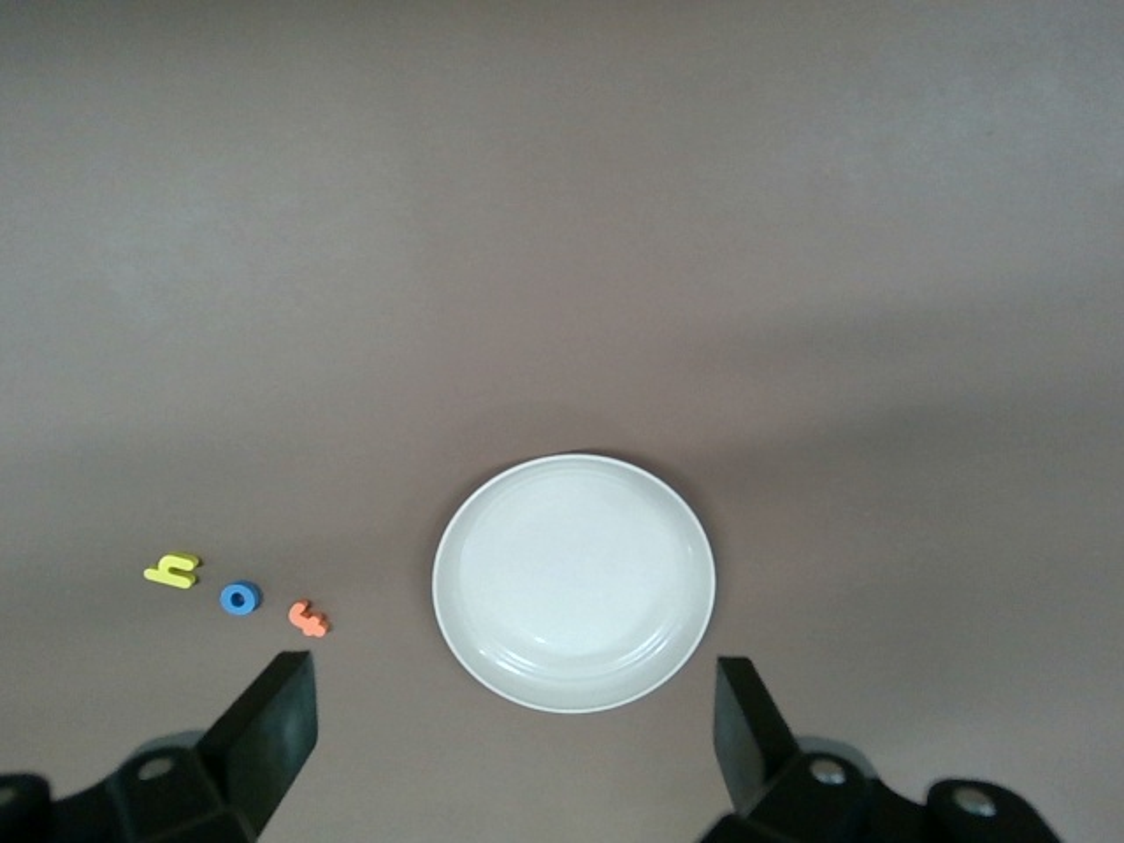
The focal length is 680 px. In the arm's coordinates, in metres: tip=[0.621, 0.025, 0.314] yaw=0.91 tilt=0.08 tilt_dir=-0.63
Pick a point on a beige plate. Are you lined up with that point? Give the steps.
Beige plate: pixel (576, 582)
Where the gripper would land: (544, 420)
Error right in the picture ≈ 0.022 m
Error up in the picture ≈ -0.121 m
Picture right, in the arm's axes = (cos(yaw), sin(yaw)) = (cos(0.91), sin(0.91)) = (0.614, 0.790)
Picture up, in the arm's axes = (-sin(yaw), cos(yaw)) = (-0.790, 0.614)
Move = error right × picture right + error up × picture up = 0.022 × (0.614, 0.790) + (-0.121) × (-0.790, 0.614) = (0.109, -0.057) m
Target = tip + move = (0.621, 0.025) + (0.109, -0.057) = (0.730, -0.032) m
Length of the move = √(0.109² + (-0.057)²) = 0.123 m
Lined up (within 0.02 m)? 0.123 ≥ 0.02, so no
